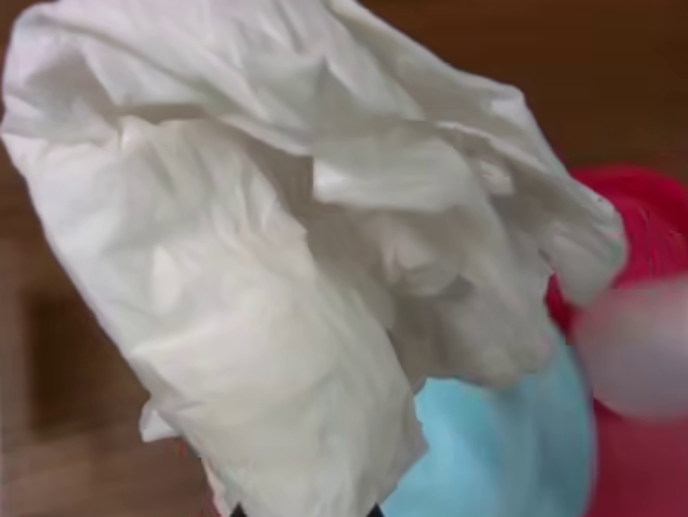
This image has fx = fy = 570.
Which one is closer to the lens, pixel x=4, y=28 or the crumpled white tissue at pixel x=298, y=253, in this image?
the crumpled white tissue at pixel x=298, y=253
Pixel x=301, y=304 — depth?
around 7.0 centimetres
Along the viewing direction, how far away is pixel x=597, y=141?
around 36.0 centimetres
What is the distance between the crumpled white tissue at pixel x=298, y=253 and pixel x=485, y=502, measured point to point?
around 25.8 centimetres
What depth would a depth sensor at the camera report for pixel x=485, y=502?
around 28.7 centimetres
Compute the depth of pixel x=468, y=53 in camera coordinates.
around 36.7 centimetres
